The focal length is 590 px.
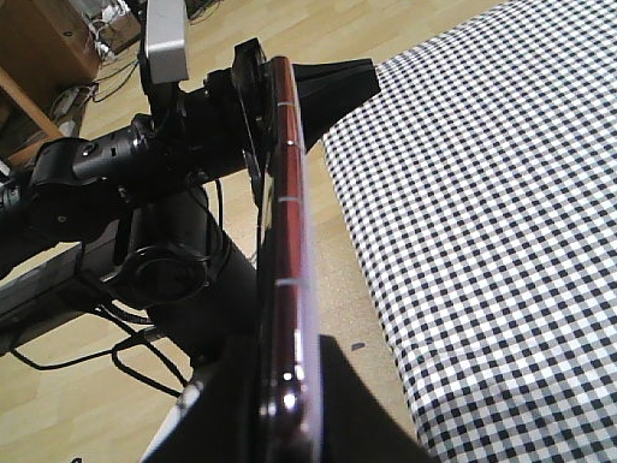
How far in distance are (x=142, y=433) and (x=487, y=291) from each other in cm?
110.5

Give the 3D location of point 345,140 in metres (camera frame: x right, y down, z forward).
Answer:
(0.070, -0.172, 1.119)

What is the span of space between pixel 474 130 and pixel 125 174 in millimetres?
736

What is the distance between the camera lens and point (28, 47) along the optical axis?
10.620 ft

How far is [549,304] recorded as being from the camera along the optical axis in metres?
0.725

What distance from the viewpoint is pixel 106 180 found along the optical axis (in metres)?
0.384

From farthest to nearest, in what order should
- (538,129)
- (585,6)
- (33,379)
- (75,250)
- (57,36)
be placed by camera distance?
(57,36), (33,379), (585,6), (538,129), (75,250)

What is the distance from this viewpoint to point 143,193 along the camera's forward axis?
0.394 meters

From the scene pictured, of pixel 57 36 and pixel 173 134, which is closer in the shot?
pixel 173 134

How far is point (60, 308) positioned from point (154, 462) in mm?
422

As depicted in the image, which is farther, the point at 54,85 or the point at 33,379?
the point at 54,85

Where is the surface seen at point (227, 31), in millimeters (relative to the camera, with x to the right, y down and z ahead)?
(-410, -1018, 3021)

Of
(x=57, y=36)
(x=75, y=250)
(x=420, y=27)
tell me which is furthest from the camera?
(x=57, y=36)

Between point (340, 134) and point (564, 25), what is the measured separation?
436mm

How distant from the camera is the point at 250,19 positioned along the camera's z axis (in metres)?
2.994

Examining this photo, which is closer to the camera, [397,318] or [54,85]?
[397,318]

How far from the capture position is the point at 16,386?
1.888 metres

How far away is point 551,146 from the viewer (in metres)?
0.904

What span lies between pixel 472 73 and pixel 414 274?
0.465 m

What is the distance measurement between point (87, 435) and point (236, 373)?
1718 millimetres

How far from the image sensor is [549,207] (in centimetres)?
82.6

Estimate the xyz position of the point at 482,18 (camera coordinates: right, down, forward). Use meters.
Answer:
(0.348, -0.426, 1.215)

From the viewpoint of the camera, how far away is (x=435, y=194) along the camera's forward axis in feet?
3.035
